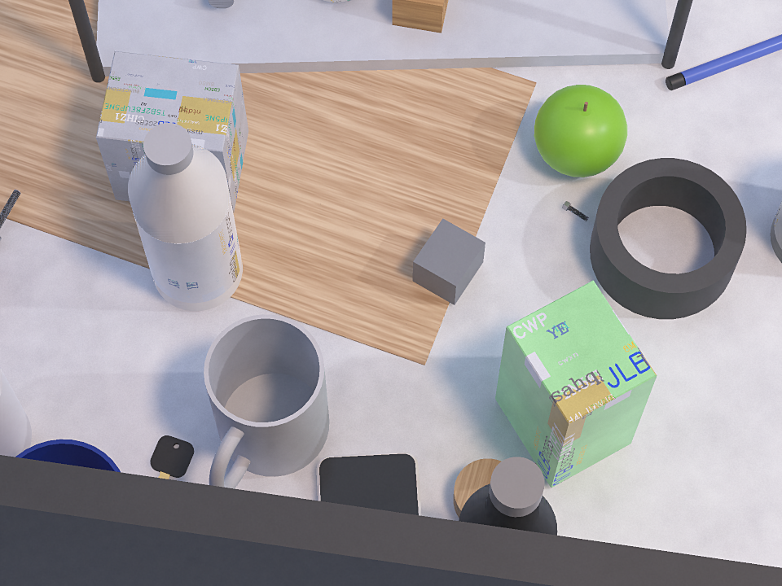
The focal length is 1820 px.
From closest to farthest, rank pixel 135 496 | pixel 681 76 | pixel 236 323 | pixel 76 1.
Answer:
pixel 135 496, pixel 236 323, pixel 76 1, pixel 681 76

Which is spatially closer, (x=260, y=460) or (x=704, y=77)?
(x=260, y=460)

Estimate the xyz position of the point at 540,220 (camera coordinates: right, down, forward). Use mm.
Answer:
(109, -53, 1331)

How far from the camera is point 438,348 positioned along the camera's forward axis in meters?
1.291

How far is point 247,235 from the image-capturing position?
4.344ft

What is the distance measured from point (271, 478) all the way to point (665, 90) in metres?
0.421

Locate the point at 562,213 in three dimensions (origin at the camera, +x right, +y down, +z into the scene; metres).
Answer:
(0.126, -0.058, 1.333)

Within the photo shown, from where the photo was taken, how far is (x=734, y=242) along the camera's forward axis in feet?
4.170

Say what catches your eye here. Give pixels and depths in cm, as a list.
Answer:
- mug (265,389): 127.5 cm
- key (171,456): 125.6 cm

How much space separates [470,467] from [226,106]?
29.9 cm

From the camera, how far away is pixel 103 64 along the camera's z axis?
1.363m

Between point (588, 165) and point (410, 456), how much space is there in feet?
0.809

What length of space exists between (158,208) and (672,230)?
390 millimetres

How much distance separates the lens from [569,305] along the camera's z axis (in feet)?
3.795

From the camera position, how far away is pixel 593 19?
137.9 cm

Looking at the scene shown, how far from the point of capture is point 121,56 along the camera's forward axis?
1270 millimetres

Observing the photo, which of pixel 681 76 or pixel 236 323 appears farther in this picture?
pixel 681 76

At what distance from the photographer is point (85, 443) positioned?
1.178 meters
